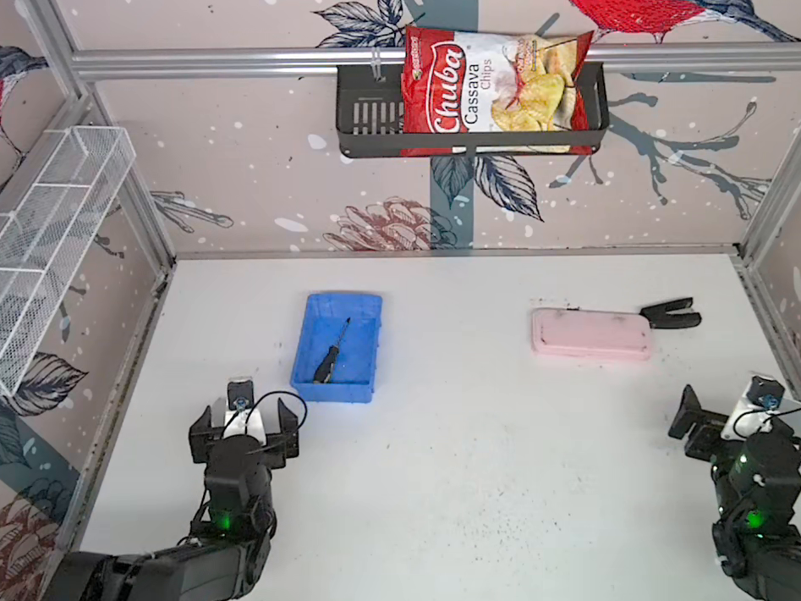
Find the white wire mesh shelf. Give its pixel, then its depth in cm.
(30, 246), 81.4 cm
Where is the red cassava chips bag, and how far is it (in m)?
(458, 79), 0.886 m
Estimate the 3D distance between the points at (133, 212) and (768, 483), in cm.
110.3
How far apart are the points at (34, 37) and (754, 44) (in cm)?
107.0
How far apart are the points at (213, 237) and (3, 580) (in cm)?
67.5
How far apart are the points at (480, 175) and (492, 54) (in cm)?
30.4
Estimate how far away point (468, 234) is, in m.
1.247
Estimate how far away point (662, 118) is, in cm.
105.2
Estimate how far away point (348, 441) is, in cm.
97.1
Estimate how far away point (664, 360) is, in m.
1.064
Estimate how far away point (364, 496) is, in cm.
91.8
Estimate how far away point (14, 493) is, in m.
0.843
